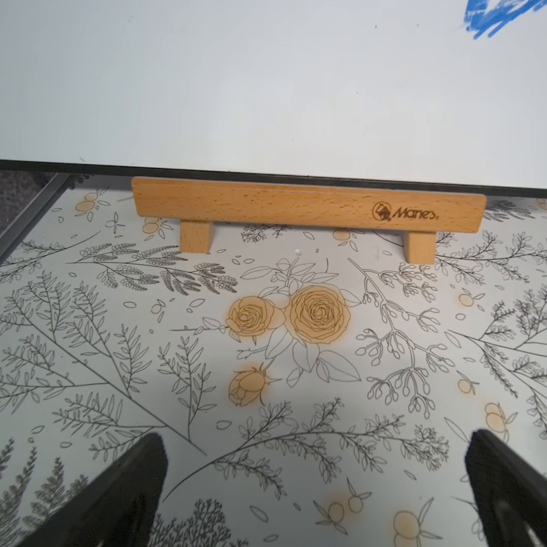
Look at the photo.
Operator: How far do you have to raise or lower the gripper, in its own frame, to point straight at the pale wooden easel stand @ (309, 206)?
Robot: 1.5 in up
Operator: Distance of the pale wooden easel stand from the lens?
Robot: About 6.8 in
